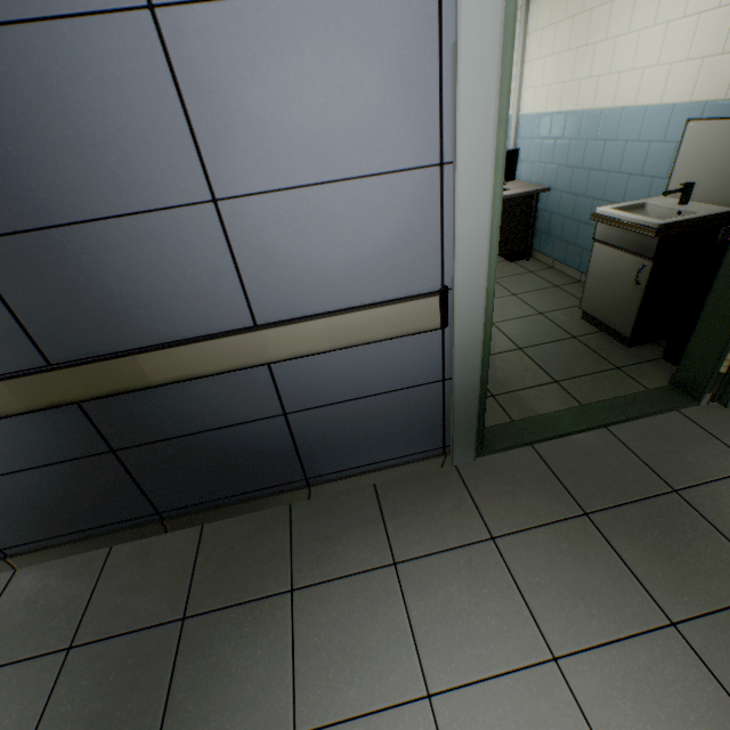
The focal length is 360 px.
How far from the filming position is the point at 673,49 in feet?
8.75

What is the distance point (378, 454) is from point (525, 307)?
2.54 metres

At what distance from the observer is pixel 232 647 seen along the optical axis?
1559 millimetres

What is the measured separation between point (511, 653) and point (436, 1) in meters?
2.26

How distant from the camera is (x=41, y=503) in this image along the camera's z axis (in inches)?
71.3

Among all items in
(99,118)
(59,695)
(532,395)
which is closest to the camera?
(99,118)

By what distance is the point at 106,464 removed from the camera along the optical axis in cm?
176

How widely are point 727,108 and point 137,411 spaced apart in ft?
13.1

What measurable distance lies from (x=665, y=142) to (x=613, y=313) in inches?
53.9

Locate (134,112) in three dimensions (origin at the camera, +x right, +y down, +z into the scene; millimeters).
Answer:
(-692, -756, 1093)

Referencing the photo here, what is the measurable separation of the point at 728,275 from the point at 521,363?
4.23ft

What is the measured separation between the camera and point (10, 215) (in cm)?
117

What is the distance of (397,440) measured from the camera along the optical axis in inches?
80.3

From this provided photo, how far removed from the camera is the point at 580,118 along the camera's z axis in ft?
11.9

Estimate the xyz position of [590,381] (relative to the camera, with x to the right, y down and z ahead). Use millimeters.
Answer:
(1653, 121, 2678)

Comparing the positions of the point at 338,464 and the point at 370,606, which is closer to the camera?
the point at 370,606

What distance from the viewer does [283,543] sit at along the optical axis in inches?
75.7

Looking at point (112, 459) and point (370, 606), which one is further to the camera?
point (112, 459)

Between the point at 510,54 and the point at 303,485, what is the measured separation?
2.09 m

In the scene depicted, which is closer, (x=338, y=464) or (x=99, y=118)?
(x=99, y=118)

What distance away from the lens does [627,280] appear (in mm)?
2777

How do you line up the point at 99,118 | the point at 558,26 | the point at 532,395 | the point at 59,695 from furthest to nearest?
the point at 558,26 > the point at 532,395 > the point at 59,695 > the point at 99,118

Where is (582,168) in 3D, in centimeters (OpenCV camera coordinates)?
(222, -201, 373)
